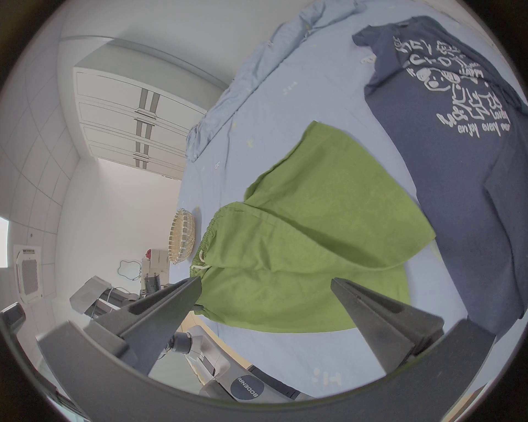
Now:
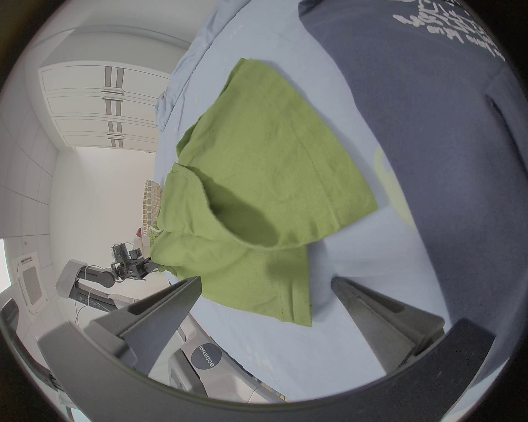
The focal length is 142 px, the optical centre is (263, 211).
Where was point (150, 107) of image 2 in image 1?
[179, 137]
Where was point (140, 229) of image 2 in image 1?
[150, 251]
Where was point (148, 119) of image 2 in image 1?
[175, 148]
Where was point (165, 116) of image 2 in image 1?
[199, 148]
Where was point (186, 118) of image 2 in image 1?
[238, 159]
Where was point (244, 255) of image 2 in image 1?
hidden
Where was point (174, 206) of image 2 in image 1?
[242, 244]
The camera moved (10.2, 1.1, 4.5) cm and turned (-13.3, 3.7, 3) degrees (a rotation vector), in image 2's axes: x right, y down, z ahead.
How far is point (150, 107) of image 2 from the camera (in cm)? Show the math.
In image 1: (179, 137)
Lens distortion: too large to triangulate
Depth by eye ≈ 102.0 cm
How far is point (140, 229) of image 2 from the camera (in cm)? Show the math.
In image 1: (150, 251)
Lens distortion: too large to triangulate
Depth by eye ≈ 257.5 cm
